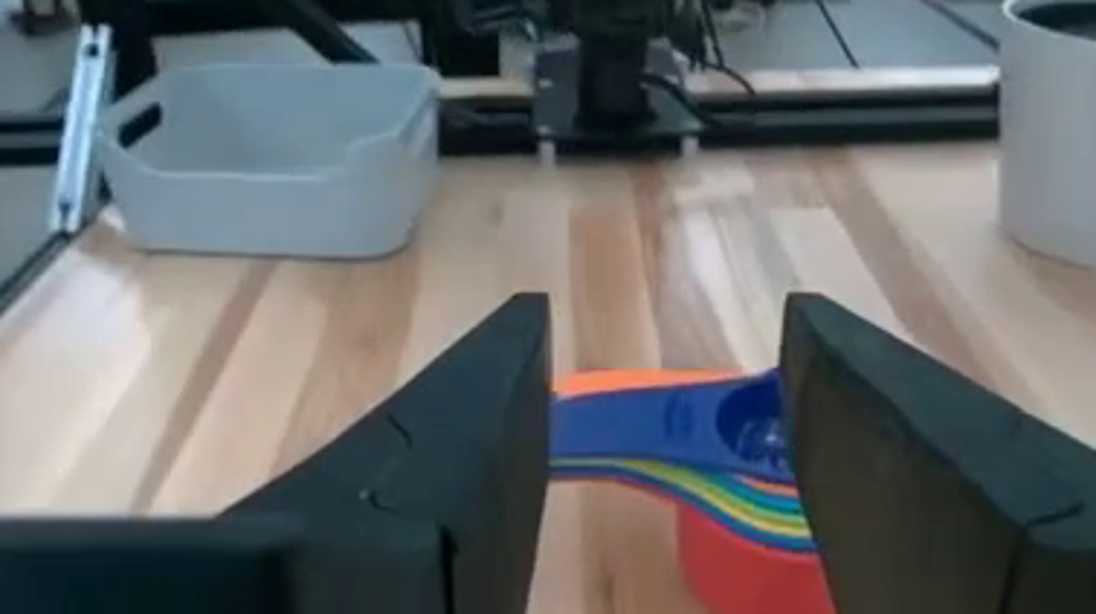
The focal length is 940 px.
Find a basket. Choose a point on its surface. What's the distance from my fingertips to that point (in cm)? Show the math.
Where the fingertips would meet: at (673, 338), depth ≈ 10.9 cm
Basket: at (268, 183), depth ≈ 54.7 cm
Forward = object depth - fingertip depth = 54.7 - 10.9 = 43.8 cm
Right of the fingertips ≈ -19.4 cm
Down from the fingertips ≈ -1.6 cm
Total distance = √(forward² + right² + down²) = √(43.8² + (-19.4)² + (-1.6)²) = 47.9 cm
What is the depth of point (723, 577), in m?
0.31
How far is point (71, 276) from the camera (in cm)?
55.5
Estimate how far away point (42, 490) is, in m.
0.39
